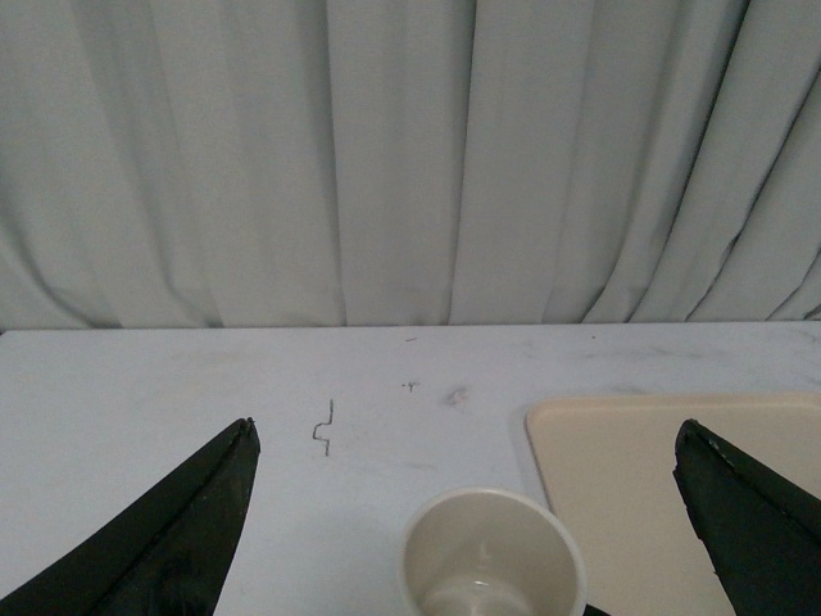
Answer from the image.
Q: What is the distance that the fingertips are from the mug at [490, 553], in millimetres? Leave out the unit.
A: 266
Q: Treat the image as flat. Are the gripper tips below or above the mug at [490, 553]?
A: above
